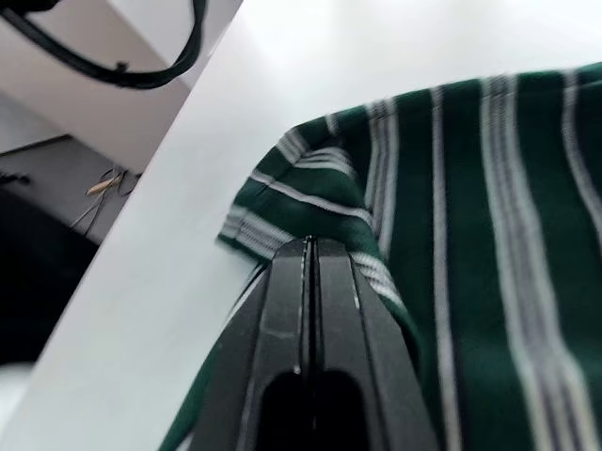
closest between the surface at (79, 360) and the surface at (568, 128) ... the surface at (568, 128)
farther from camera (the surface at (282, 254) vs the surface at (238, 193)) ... the surface at (238, 193)
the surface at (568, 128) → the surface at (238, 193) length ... 0.12 m
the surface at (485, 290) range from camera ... 0.08 m
